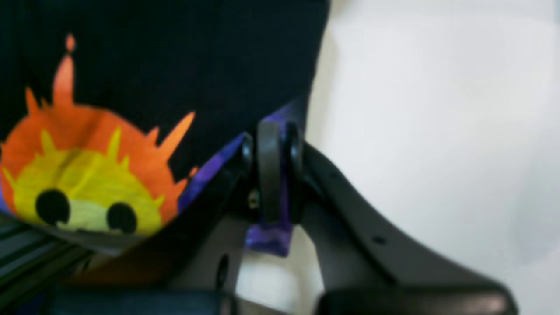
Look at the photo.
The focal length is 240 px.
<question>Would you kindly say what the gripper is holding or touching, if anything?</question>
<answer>The gripper appears to be pinching a folded purple-blue part of the cloth between its dark fingers.</answer>
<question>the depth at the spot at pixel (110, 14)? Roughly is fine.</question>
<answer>5 inches</answer>
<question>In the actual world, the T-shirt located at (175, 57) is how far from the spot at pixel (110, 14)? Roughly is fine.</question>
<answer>2 inches</answer>
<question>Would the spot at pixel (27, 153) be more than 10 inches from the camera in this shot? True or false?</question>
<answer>false</answer>
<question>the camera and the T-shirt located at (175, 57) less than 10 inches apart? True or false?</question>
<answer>true</answer>
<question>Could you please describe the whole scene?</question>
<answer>A dark gripper reaches in from the bottom of the view and meets a purple-blue fold at the edge of a black cloth. The cloth carries an orange and yellow sun-like design with two black round spots resembling eyes. The right side of the view is a plain, pale surface.</answer>
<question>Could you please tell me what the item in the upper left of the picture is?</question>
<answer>It is a piece of black fabric, possibly a garment, with a colorful design on it.</answer>
